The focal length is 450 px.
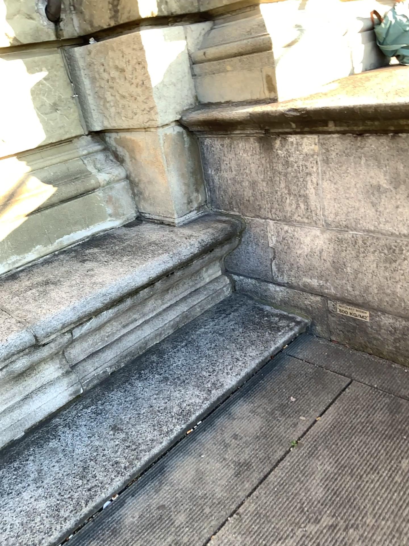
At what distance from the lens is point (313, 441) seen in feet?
6.31

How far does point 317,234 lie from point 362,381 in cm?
76

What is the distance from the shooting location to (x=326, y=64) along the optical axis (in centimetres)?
236

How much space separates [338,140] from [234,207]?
833 mm

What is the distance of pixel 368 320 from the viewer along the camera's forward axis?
90.2 inches

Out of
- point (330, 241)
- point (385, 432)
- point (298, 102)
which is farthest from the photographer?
point (330, 241)

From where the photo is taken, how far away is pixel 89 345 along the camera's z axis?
231 centimetres

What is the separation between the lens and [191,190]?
8.77 feet

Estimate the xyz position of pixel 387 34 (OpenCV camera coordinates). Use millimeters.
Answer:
(1053, -1330, 2578)

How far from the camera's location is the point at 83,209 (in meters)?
2.63

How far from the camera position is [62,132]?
257 centimetres

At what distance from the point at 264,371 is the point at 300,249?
68 cm

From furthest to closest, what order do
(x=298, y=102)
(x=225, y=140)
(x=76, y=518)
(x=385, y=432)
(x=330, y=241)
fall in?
(x=225, y=140) > (x=330, y=241) > (x=298, y=102) > (x=385, y=432) > (x=76, y=518)

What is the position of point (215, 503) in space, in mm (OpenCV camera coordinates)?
(45, 906, 1731)

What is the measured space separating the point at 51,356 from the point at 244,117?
1.49m

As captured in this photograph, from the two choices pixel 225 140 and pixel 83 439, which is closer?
pixel 83 439

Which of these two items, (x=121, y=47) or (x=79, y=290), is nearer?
(x=79, y=290)

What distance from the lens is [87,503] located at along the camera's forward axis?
169cm

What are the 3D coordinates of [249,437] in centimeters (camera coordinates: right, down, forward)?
(20, 75, 200)

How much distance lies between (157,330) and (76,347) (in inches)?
19.1

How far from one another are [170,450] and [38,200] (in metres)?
1.46

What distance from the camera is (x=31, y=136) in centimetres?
241

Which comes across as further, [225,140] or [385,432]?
[225,140]
